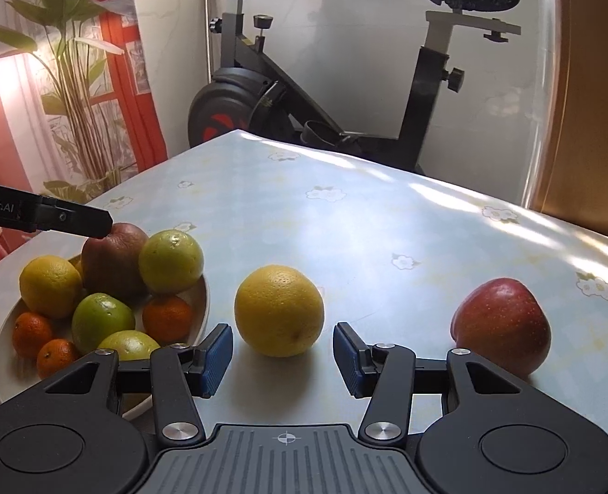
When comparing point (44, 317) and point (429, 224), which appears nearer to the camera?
point (44, 317)

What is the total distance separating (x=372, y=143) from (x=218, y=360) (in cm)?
77.2

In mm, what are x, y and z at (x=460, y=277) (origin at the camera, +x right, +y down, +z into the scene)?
(130, 25, 266)

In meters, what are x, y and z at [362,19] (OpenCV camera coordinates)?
(0.190, -0.699, 0.885)

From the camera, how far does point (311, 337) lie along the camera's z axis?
0.653ft

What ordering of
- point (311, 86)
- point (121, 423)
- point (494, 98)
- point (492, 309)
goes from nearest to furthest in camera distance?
point (121, 423), point (492, 309), point (494, 98), point (311, 86)

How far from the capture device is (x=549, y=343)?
0.505 feet

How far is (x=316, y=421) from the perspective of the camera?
0.18 meters

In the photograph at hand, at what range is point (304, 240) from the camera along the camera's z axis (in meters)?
0.32

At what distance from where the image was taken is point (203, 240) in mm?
335

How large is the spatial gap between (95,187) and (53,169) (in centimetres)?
12.6

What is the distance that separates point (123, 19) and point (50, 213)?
776mm

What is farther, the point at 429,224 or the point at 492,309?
the point at 429,224

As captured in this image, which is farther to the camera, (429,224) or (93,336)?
(429,224)

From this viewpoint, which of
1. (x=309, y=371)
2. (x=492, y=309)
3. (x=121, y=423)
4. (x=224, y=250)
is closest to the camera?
(x=121, y=423)

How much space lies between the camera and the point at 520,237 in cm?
30.1

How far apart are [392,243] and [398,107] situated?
84.5 centimetres

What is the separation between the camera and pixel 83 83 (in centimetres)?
60.6

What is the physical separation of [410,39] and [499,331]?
97.0 cm

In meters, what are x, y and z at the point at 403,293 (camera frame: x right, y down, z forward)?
(0.077, 0.036, 0.258)

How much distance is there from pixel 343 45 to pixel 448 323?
1.02m

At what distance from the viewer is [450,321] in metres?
0.23

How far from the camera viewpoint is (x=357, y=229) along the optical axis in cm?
33.2
